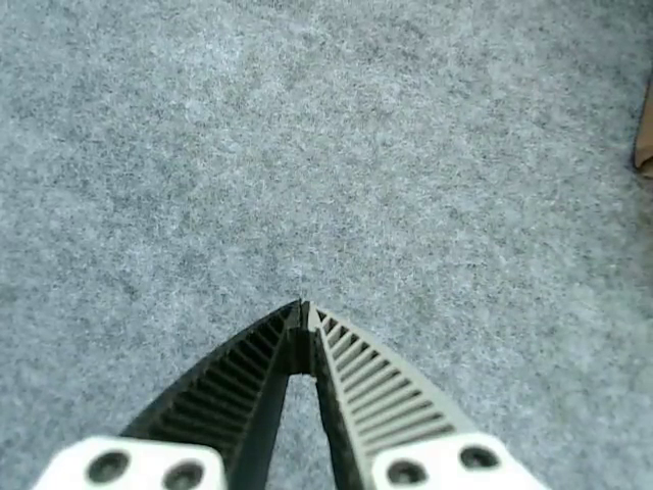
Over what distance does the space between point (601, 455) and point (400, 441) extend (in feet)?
0.34

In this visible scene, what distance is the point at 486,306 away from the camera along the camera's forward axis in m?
0.15

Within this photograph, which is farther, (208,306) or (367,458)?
(208,306)

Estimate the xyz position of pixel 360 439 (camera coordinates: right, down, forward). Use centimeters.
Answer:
(0.6, 3.4, 8.0)

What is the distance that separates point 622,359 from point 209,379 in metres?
0.13

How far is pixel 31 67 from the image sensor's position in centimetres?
16.1

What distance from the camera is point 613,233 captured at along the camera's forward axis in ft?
0.53

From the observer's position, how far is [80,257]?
14.8 centimetres

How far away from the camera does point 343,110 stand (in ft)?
0.54

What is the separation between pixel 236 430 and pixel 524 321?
0.350ft

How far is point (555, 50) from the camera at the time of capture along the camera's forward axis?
0.18m

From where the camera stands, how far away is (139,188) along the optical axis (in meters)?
0.15

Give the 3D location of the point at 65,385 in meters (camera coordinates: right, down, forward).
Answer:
(-0.079, 0.042, 0.139)

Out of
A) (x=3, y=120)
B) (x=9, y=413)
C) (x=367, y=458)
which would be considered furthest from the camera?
(x=3, y=120)

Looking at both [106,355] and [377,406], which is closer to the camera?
[377,406]

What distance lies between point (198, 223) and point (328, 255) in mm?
44

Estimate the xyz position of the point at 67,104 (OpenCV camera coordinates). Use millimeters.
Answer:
(-89, -48, 159)

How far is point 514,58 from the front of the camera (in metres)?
0.17

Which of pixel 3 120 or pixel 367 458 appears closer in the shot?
pixel 367 458

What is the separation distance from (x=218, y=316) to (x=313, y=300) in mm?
31

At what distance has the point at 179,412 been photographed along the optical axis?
85 mm

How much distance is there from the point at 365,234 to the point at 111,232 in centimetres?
8.3

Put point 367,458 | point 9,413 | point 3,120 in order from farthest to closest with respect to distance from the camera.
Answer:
point 3,120 > point 9,413 > point 367,458
